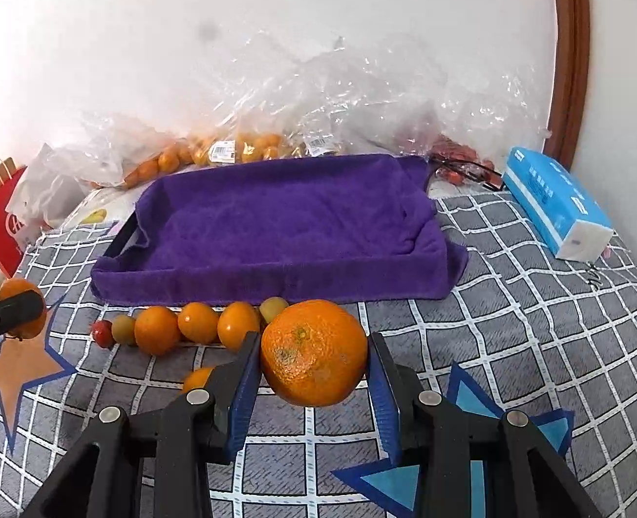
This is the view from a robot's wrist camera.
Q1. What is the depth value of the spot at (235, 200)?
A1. 0.371 m.

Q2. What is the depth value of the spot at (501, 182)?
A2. 0.375 m.

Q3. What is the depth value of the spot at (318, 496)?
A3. 0.129 m.

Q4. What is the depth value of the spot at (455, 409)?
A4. 0.067 m.

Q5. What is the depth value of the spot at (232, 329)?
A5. 0.201 m.

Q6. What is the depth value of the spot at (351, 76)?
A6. 0.367 m.

